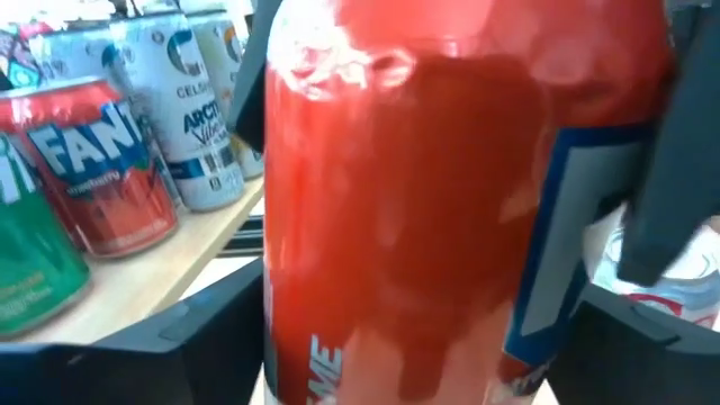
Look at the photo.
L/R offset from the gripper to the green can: 190 mm left
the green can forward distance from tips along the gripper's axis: 81 mm
